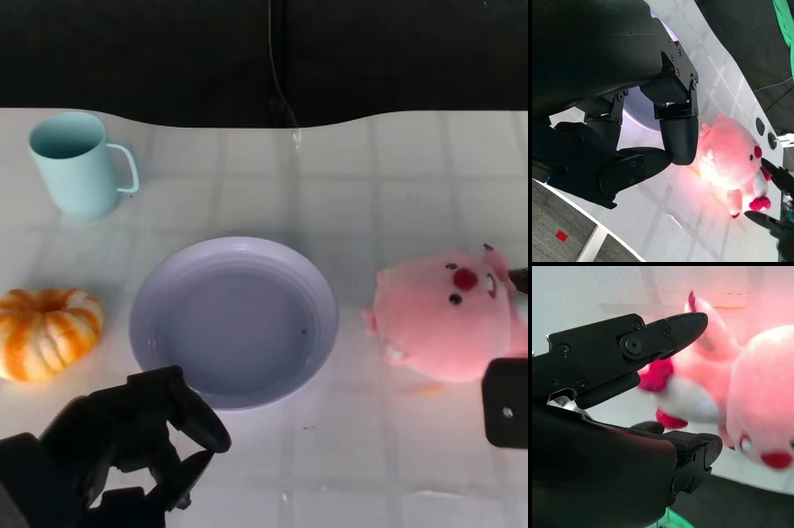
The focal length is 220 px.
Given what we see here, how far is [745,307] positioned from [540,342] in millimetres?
286

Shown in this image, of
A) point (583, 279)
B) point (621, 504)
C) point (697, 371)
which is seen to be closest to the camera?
point (621, 504)

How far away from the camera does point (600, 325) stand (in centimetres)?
7.8

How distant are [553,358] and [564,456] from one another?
0.030m

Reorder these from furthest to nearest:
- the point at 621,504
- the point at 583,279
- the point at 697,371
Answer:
the point at 583,279 → the point at 697,371 → the point at 621,504

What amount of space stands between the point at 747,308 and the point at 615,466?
14.9 cm

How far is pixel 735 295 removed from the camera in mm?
155

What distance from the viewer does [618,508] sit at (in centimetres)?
6.9

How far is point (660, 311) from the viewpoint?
0.634ft

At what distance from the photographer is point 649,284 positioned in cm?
17.8

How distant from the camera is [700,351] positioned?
147 mm

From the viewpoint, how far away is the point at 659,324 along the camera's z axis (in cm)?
9.2

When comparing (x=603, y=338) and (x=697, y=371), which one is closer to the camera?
(x=603, y=338)

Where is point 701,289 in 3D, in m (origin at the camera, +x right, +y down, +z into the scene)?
(0.030, -0.082, 0.162)

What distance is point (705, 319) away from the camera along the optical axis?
0.367ft

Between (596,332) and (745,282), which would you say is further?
(745,282)

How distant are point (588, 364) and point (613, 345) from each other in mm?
12

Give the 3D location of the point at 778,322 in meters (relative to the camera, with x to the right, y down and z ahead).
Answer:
(0.086, -0.057, 0.155)

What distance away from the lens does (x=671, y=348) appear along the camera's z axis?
97 millimetres

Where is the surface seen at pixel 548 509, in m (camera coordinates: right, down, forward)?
(-0.028, 0.028, 0.055)

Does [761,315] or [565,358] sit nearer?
[565,358]

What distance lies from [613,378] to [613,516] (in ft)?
0.150

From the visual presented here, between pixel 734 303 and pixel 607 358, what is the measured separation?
0.123 meters
